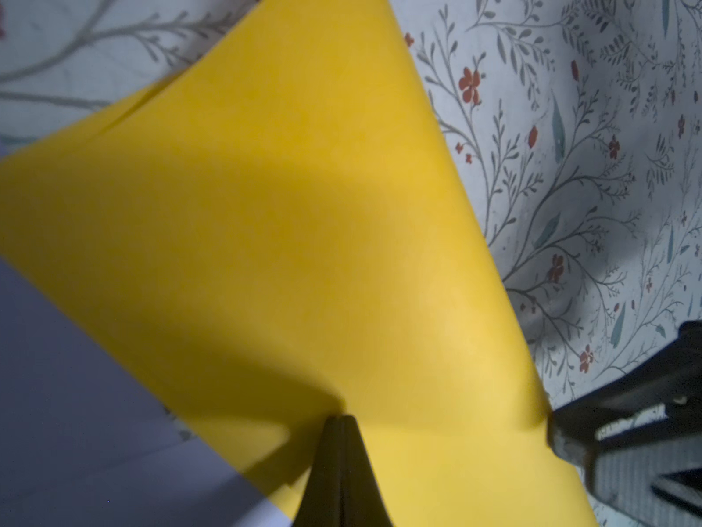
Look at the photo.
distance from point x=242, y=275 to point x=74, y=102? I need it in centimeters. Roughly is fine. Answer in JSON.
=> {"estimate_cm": 5}
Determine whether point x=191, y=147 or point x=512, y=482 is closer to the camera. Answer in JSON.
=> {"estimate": "point x=191, y=147"}
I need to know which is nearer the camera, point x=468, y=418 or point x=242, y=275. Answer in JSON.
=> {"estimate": "point x=242, y=275"}
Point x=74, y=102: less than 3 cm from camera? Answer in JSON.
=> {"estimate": false}
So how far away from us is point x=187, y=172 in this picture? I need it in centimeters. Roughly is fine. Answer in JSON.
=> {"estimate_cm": 7}
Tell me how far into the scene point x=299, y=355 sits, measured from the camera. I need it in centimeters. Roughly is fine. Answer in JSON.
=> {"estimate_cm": 8}
